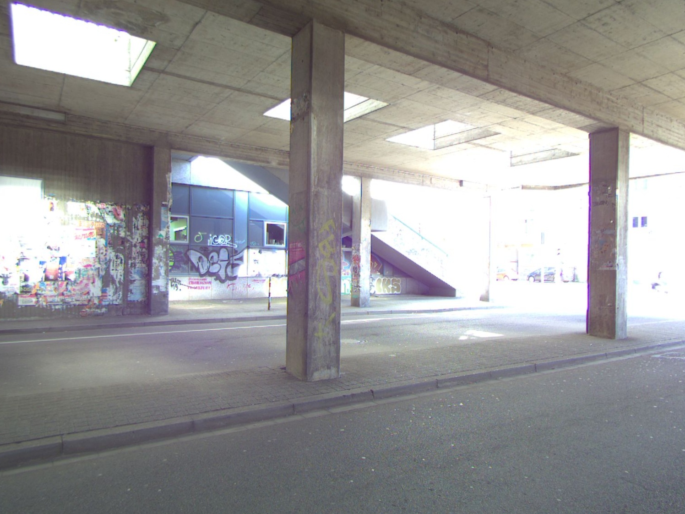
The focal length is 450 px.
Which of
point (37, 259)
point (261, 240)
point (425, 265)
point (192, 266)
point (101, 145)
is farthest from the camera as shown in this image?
point (425, 265)

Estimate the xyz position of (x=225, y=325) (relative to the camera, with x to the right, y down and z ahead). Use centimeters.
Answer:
(-280, 155, 1053)

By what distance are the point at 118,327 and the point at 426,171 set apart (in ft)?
40.9

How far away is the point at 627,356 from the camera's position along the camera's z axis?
7741 millimetres

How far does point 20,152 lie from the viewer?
10235 millimetres

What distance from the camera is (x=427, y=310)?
15163 millimetres

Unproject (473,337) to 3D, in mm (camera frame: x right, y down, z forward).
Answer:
(2476, 1476, 8785)

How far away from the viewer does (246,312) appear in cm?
1254

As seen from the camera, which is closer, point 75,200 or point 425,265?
point 75,200

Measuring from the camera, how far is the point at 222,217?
1691 cm

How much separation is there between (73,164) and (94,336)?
16.0 feet

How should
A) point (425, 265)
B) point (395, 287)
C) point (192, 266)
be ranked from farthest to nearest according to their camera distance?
point (395, 287) → point (425, 265) → point (192, 266)

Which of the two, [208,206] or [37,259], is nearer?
[37,259]

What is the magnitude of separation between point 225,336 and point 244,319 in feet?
10.5

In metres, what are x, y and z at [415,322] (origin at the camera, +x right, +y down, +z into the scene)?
(1.82, 1.59, 11.59)

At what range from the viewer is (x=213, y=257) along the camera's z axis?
16.6m

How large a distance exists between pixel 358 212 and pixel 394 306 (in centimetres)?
337

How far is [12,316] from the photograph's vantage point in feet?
33.2

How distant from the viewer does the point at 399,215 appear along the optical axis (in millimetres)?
22087

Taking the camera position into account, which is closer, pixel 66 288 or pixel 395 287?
pixel 66 288

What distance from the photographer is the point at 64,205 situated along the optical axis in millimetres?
10776

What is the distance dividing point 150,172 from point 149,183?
0.90 ft

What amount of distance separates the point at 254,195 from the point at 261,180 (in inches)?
79.3
